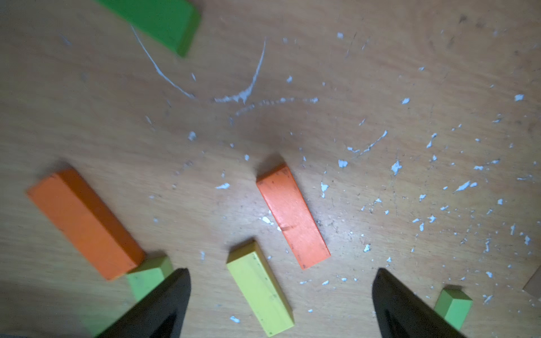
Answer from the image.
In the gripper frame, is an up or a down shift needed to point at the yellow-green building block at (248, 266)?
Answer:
down
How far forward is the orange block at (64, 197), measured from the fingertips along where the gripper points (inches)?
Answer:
about 2.2 inches
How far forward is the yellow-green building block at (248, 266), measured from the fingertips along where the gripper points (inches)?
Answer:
about 2.0 inches
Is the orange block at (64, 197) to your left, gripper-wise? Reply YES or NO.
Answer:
YES
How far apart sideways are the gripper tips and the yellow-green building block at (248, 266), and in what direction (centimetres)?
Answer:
left by 2.5 centimetres
